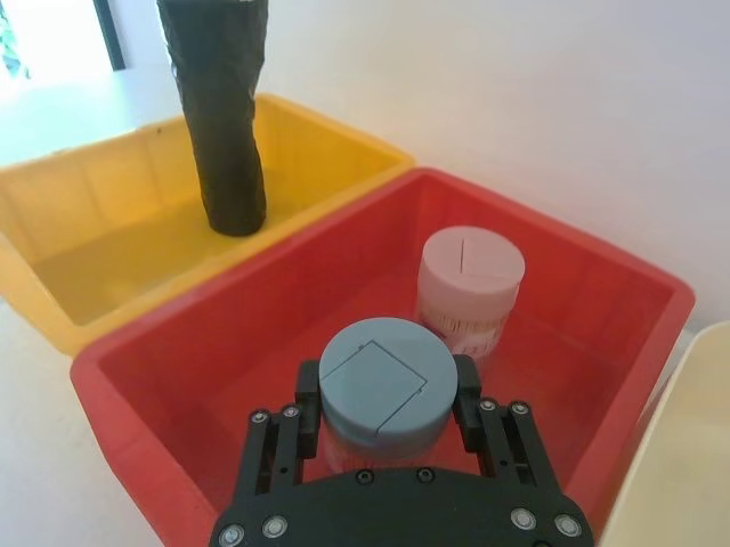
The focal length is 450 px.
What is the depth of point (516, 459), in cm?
13.8
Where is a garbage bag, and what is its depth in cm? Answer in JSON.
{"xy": [217, 37], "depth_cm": 24.5}
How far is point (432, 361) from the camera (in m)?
0.17
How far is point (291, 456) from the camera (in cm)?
13.4
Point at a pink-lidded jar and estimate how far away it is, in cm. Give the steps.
Position in the image: (472, 267)
Endpoints: (419, 271), (510, 312)
Span in the image = √((510 - 419)² + (312 - 271)²) = 100 px
Physical span ≈ 4.6 cm
Depth = focal length · physical span / span in the image = 450 · 4.6 / 100 = 20.7 cm
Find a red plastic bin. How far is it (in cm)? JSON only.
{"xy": [168, 388], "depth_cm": 20.9}
